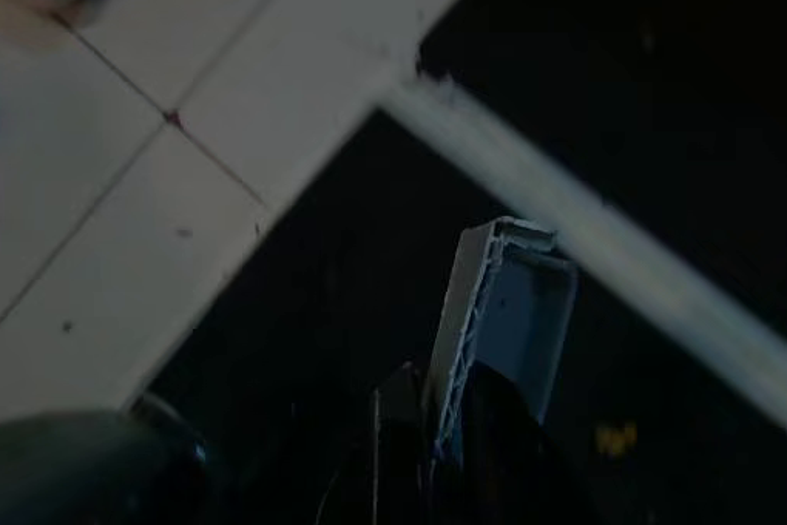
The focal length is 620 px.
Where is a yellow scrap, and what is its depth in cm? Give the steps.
Pixel: (610, 439)
Opposite edges: (594, 440), (636, 440)
Size in pixels = 636 - 594 = 42 px
Physical size: about 4.3 cm
Depth = focal length * physical size / size in pixels = 620 * 4.3 / 42 = 63.5 cm
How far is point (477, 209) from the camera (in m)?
0.680
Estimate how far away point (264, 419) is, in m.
0.702
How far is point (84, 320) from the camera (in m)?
0.758
